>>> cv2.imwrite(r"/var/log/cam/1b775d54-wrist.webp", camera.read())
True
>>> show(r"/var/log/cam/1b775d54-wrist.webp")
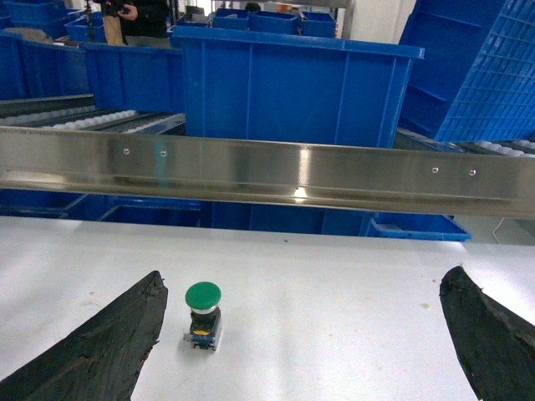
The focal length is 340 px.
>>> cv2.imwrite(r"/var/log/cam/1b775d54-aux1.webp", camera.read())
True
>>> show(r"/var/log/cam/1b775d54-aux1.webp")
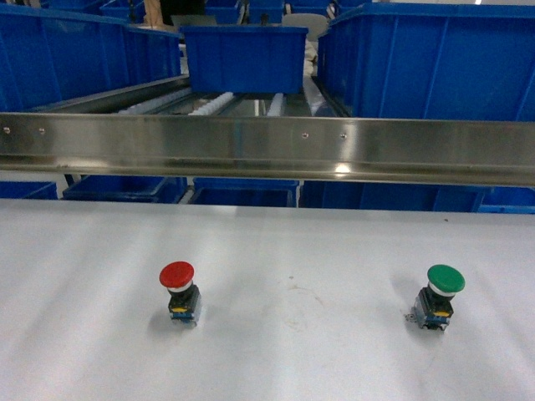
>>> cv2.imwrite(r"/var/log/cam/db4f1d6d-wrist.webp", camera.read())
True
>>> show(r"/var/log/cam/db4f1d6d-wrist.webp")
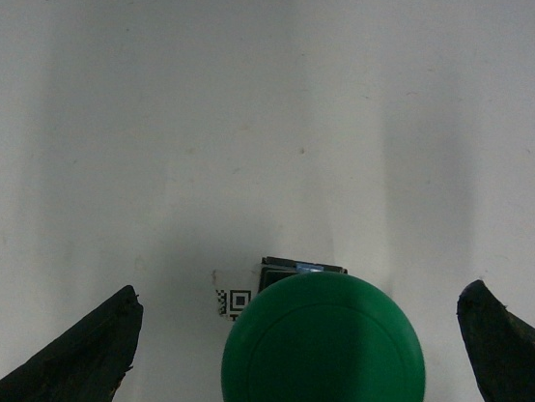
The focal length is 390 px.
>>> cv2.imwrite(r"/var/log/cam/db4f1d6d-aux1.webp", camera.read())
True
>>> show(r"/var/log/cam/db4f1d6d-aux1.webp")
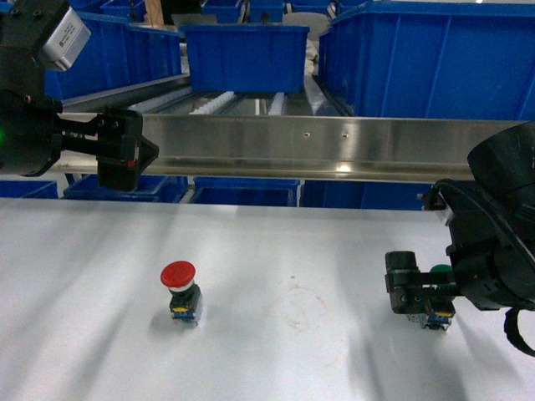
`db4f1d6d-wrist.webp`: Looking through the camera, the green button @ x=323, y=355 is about 7 centimeters away.
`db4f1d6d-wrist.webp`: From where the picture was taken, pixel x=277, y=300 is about 8 centimeters away.
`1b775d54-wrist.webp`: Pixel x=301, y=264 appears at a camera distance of 53 centimeters.
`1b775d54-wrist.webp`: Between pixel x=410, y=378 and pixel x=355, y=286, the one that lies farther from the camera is pixel x=355, y=286.
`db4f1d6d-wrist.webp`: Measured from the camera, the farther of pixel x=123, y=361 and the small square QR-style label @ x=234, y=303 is the small square QR-style label @ x=234, y=303.
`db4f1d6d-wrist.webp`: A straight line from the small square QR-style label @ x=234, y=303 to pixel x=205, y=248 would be 2 centimeters long.
